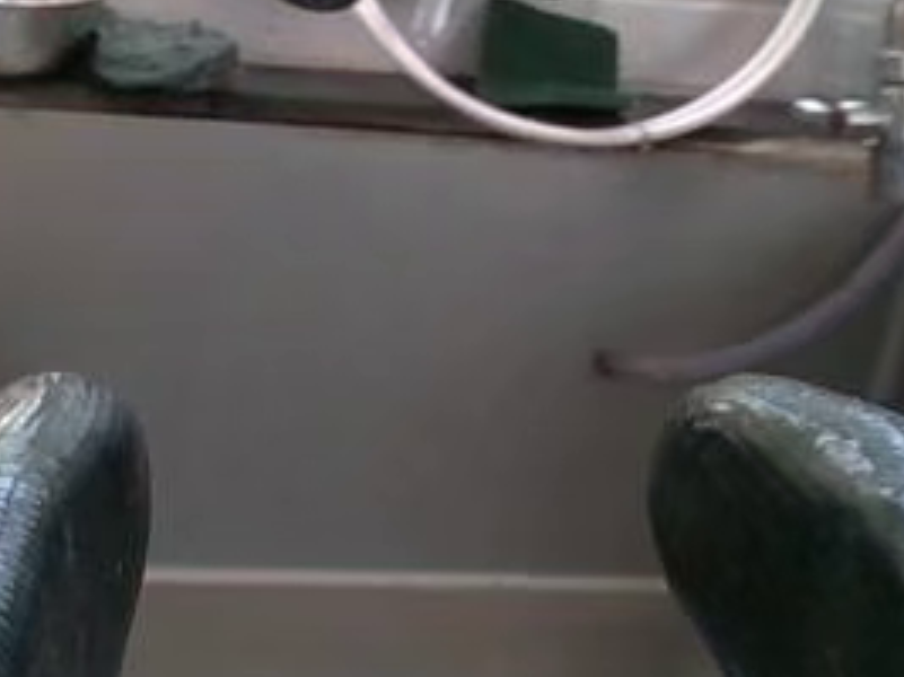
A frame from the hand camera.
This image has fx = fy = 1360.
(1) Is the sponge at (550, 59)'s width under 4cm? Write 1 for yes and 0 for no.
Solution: 0
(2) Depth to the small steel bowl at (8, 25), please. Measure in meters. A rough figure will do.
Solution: Approximately 0.53m
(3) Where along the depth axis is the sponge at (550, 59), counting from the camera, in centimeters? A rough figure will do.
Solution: Approximately 59cm
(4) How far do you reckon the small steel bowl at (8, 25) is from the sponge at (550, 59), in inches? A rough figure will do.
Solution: Approximately 9in
